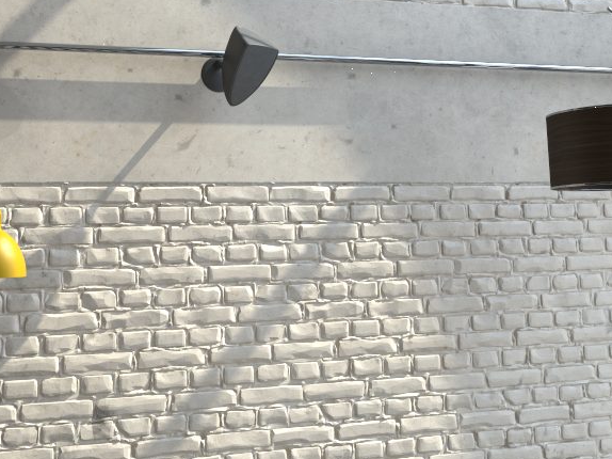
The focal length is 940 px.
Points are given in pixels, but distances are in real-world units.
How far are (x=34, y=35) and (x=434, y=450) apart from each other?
7.52 feet

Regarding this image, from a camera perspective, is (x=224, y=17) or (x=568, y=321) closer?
(x=224, y=17)

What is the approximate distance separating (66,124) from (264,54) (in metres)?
0.79

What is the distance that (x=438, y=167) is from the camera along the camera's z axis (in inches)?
160

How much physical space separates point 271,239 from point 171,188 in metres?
0.45

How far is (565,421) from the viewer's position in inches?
167

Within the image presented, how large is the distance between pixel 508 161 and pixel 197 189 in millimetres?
1401

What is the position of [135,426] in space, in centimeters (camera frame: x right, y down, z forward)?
(-63, 72, 358)

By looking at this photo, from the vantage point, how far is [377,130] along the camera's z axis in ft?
13.0

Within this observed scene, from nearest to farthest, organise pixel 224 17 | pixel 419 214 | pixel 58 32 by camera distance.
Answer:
1. pixel 58 32
2. pixel 224 17
3. pixel 419 214

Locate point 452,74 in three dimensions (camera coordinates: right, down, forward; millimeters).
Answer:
(637, -673, 4091)

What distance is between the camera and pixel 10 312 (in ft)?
11.2

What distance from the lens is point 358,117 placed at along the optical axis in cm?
393

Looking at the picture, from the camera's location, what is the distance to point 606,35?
4.39 meters

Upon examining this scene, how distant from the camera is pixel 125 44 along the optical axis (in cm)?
358

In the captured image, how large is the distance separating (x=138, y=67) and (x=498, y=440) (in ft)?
6.99

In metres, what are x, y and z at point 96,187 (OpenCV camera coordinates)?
(-0.79, -0.16, 3.54)

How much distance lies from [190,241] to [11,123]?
2.67 feet

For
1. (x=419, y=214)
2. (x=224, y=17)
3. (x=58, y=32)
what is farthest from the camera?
(x=419, y=214)

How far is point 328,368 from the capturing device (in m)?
3.85

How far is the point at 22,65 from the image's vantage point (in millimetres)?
3443

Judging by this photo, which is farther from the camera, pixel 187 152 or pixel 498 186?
pixel 498 186
